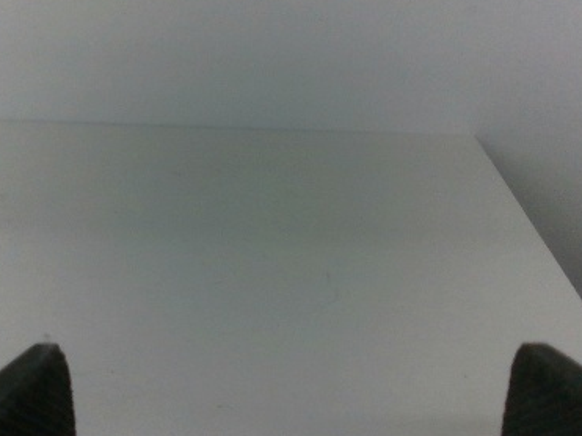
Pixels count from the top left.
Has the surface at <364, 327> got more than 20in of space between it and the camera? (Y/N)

N

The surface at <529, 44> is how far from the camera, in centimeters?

62.5

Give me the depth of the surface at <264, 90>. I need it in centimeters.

62.8

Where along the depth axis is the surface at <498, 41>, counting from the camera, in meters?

0.622

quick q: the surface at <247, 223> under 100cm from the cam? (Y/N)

Y

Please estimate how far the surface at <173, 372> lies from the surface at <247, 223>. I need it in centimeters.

15.8

